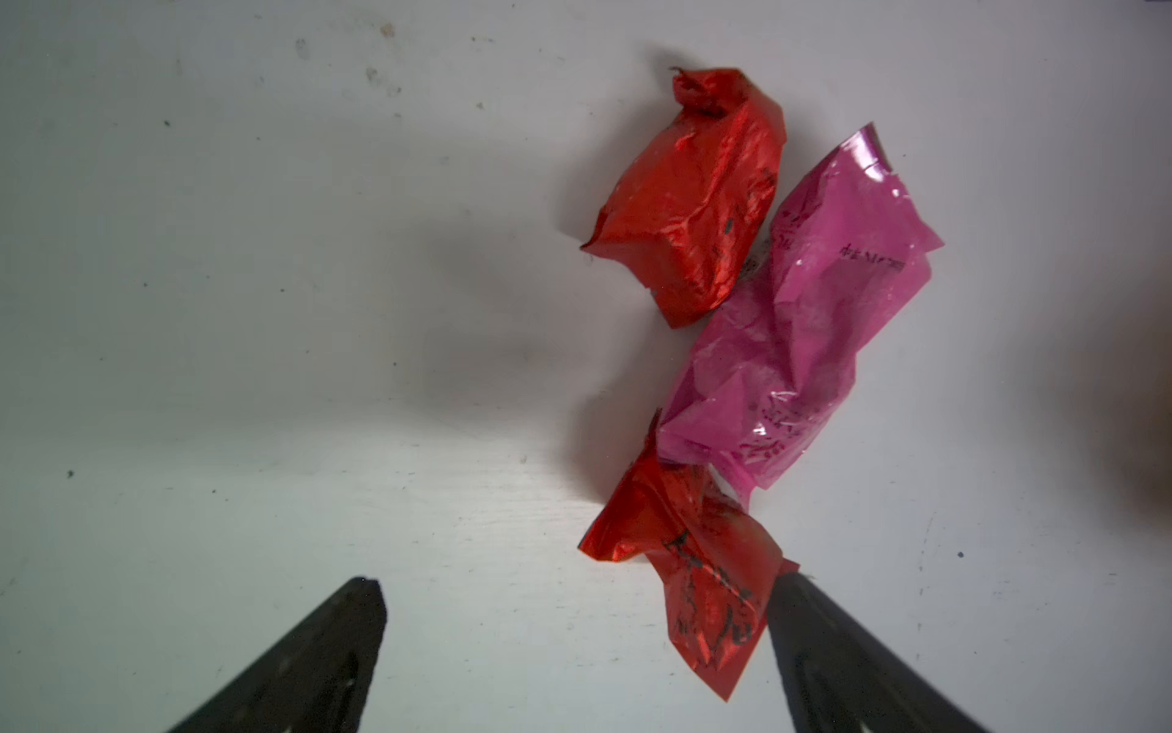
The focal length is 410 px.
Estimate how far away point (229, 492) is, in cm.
14.3
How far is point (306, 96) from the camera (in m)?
0.134
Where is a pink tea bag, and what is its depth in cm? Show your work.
Location: (766, 377)
Edge pixels: (697, 464), (899, 179)
Apparent span = sqrt((899 - 697)^2 + (464 - 179)^2) = 349 px
Real span ≈ 11.5 cm
Depth = focal length * real span / apparent span = 410 * 11.5 / 349 = 13.5 cm
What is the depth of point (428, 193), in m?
0.144
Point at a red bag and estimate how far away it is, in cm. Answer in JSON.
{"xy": [685, 209], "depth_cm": 13.0}
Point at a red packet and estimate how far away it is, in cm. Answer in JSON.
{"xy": [718, 561], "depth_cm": 13.1}
